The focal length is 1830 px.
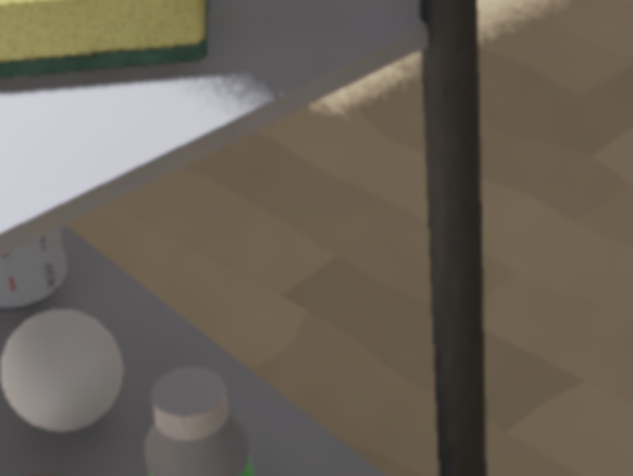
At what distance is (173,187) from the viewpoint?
1028 millimetres

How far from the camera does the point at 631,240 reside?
3.139 feet

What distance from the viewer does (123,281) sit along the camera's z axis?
946 mm

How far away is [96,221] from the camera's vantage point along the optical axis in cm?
100.7

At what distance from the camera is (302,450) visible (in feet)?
2.729

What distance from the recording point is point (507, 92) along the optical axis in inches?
42.60

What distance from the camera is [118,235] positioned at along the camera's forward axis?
3.261ft
